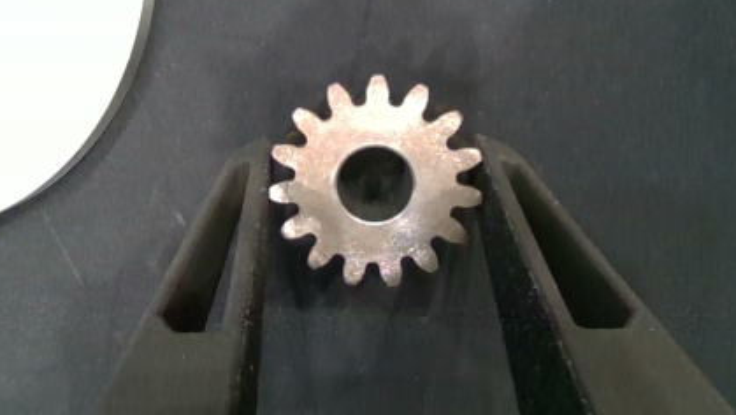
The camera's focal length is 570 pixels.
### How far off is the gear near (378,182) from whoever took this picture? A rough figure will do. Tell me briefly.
The range from the camera to the gear near (378,182) is 13 cm.

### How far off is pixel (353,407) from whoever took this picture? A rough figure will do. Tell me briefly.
The range from the camera to pixel (353,407) is 15 cm.

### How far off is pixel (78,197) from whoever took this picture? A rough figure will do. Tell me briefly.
The range from the camera to pixel (78,197) is 14 cm.

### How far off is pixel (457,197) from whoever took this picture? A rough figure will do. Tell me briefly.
The range from the camera to pixel (457,197) is 12 cm.

